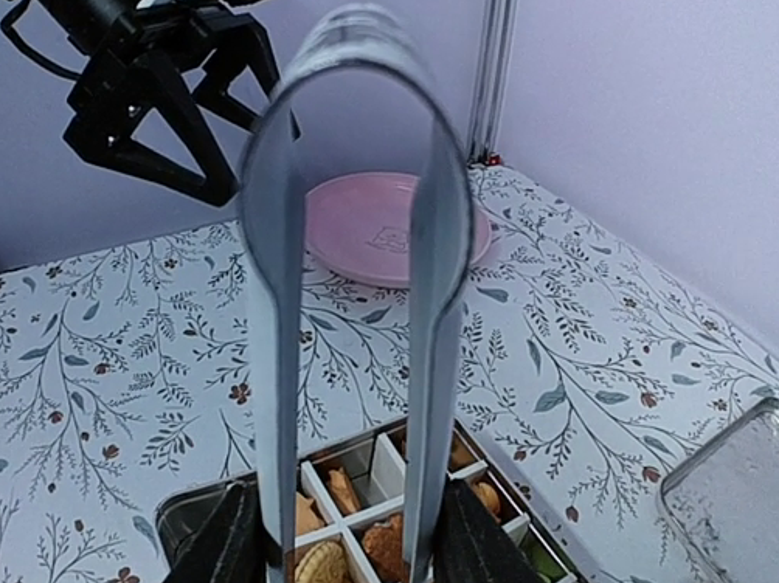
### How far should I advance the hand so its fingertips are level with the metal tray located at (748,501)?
That'd be 98 millimeters.

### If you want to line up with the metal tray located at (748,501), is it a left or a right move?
For the metal tray located at (748,501), it's right.

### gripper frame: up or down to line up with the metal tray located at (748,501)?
Shift down.

